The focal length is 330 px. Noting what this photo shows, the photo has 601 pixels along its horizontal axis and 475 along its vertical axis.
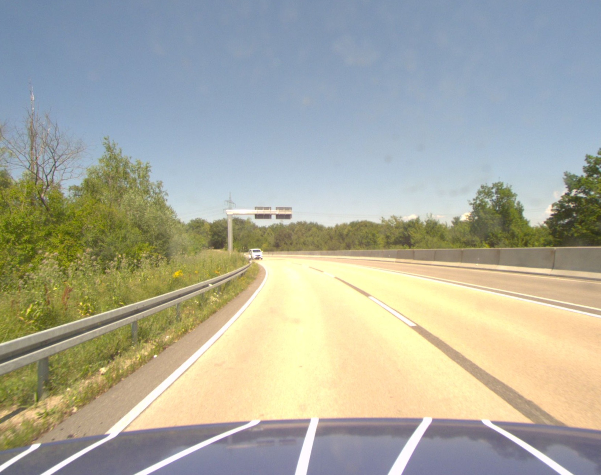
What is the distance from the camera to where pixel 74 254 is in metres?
18.9

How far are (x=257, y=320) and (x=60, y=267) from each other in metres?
14.1

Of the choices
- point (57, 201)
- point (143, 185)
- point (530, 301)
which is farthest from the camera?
point (143, 185)

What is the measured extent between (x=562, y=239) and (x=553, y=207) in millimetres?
2541

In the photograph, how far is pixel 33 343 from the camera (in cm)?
557

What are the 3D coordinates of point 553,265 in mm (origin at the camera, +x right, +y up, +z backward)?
(10343, -1159, -13078)

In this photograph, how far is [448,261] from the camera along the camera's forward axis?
71.1 ft

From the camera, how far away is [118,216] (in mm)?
22444

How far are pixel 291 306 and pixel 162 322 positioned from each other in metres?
3.47

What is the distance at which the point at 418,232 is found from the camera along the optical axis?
4504cm

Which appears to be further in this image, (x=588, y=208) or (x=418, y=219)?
(x=418, y=219)

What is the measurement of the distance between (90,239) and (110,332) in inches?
702

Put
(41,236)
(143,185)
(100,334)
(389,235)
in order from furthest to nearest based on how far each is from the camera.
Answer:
(389,235) > (143,185) > (41,236) > (100,334)

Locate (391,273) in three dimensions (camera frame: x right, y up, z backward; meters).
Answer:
(5.21, -2.09, -18.67)

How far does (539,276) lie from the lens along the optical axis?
1356cm

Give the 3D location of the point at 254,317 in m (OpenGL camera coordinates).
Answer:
(-1.17, -2.07, -8.57)

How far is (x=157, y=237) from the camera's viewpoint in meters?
24.3

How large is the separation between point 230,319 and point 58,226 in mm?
16586

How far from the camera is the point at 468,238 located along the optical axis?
3213cm

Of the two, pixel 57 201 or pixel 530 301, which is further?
pixel 57 201

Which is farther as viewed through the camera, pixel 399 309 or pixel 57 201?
pixel 57 201

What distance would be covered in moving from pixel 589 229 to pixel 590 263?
43.3 feet

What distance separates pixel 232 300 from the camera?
1159 centimetres
